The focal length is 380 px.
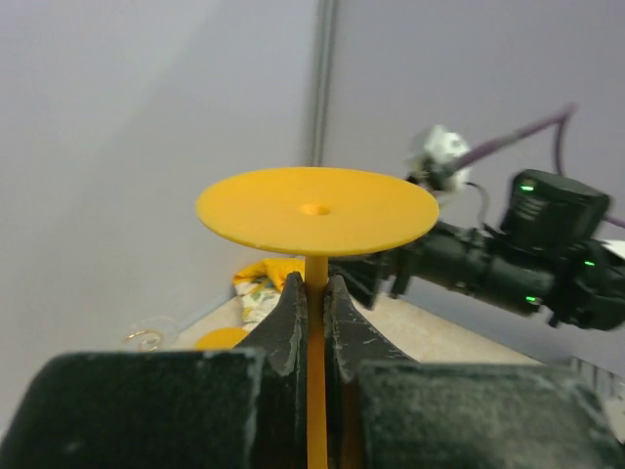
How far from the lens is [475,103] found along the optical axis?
780 mm

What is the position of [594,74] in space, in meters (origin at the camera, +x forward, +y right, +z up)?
(0.656, 0.481, 0.279)

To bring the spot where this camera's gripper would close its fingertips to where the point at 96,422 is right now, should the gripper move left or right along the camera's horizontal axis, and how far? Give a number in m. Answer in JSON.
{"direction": "left", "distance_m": 0.019}

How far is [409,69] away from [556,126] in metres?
0.317

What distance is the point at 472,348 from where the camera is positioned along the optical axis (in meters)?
0.849

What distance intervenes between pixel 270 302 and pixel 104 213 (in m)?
0.386

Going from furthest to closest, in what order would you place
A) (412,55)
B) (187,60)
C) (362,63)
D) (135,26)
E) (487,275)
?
(362,63) → (412,55) → (187,60) → (135,26) → (487,275)

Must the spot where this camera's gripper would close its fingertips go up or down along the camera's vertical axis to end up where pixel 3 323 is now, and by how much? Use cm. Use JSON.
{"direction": "down", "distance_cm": 11.1}

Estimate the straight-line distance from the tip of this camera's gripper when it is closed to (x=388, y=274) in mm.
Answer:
200

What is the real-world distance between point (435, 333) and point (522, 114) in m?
0.504

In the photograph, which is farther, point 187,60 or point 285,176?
point 187,60

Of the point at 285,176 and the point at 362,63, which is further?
the point at 362,63

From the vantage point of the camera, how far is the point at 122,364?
3.4cm

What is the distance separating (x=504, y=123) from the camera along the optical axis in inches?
30.00

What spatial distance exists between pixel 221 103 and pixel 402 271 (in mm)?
560

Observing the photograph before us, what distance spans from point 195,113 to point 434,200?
67.1cm

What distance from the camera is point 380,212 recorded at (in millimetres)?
111

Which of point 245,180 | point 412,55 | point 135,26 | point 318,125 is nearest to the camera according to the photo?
point 245,180

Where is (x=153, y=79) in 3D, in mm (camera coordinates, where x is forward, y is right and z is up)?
(611, -264, 251)

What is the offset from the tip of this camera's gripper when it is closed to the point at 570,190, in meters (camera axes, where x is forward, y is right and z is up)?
(0.130, 0.186, 0.052)

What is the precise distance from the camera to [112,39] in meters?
0.537

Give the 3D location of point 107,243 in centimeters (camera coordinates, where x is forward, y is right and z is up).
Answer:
(64.5, -35.7, -1.5)

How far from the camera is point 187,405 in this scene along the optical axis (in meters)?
0.032

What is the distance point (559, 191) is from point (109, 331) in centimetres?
74.3

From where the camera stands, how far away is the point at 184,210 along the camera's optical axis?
0.757 meters

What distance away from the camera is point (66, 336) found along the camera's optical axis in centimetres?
64.1

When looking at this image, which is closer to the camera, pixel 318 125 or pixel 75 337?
pixel 75 337
